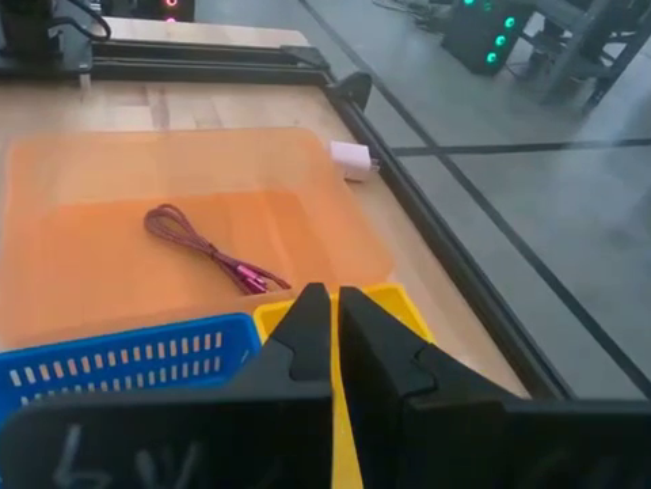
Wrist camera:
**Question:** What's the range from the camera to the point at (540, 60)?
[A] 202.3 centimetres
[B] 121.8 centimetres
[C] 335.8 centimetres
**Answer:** C

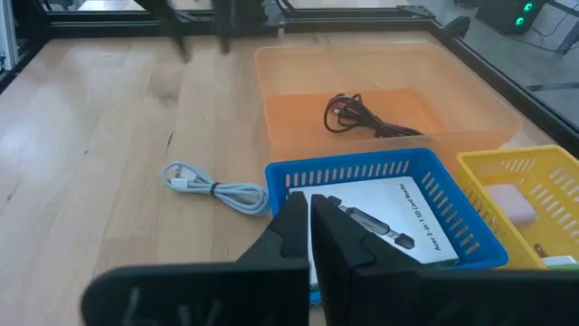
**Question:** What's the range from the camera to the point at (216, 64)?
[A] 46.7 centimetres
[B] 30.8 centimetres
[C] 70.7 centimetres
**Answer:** A

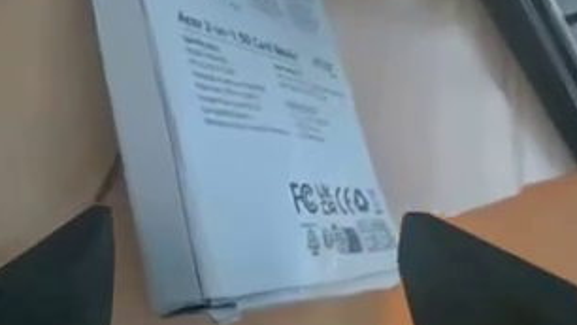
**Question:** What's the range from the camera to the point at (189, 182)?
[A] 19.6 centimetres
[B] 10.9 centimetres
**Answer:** B

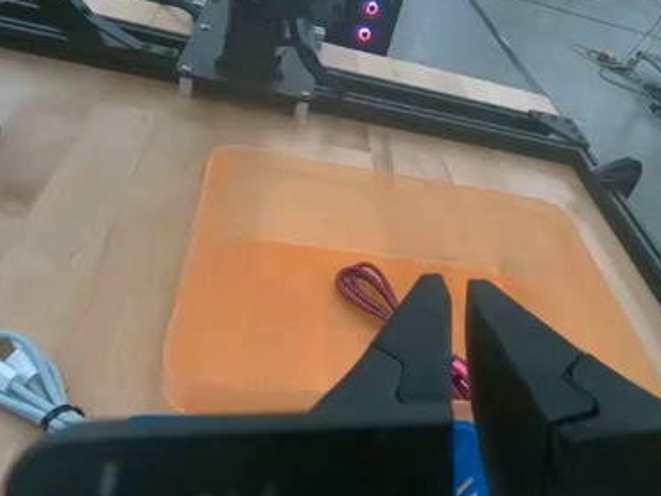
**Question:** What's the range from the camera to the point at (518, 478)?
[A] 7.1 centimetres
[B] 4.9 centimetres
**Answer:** A

